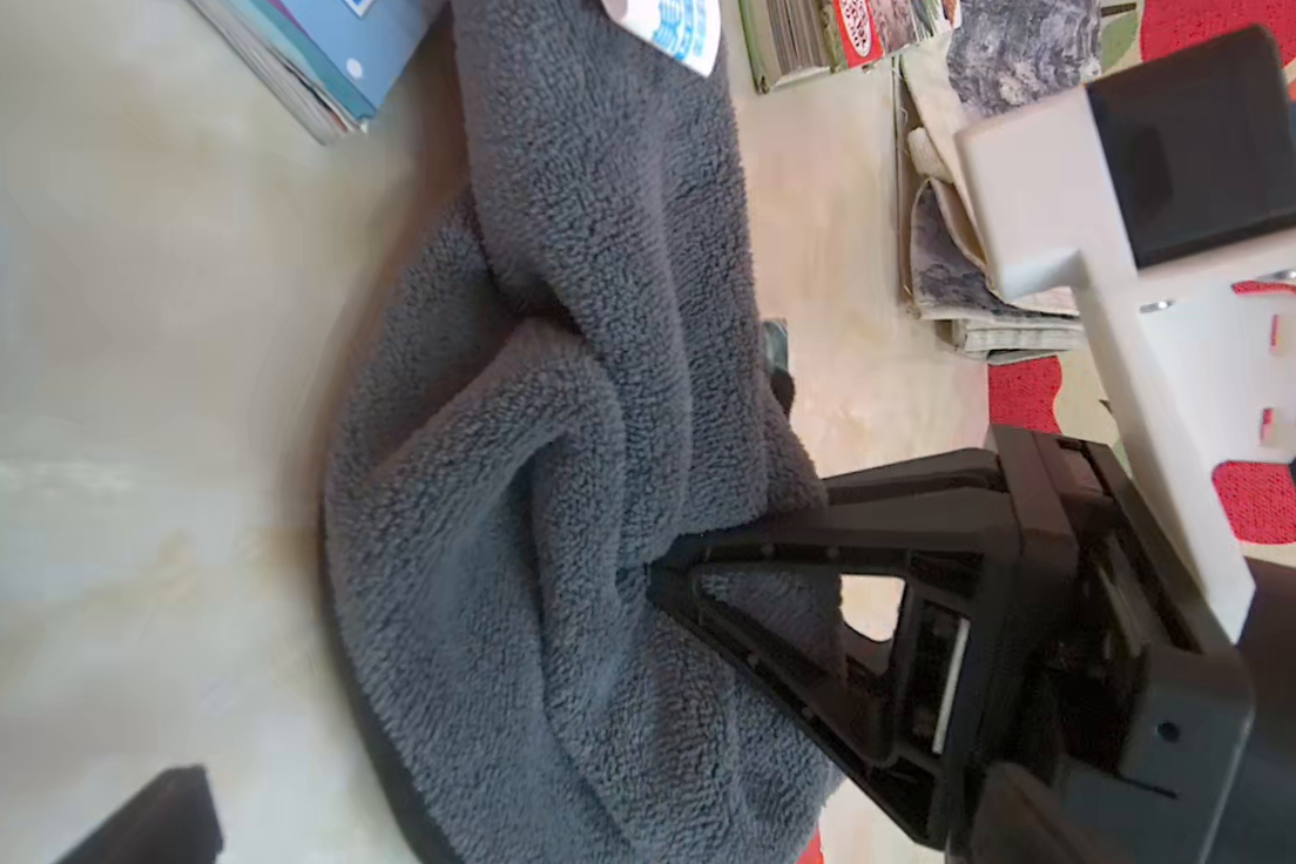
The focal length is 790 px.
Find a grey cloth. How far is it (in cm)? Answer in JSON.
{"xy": [558, 429], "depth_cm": 14.3}
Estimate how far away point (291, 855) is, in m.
0.14
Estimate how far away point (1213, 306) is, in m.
0.12
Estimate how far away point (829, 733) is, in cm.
15.1
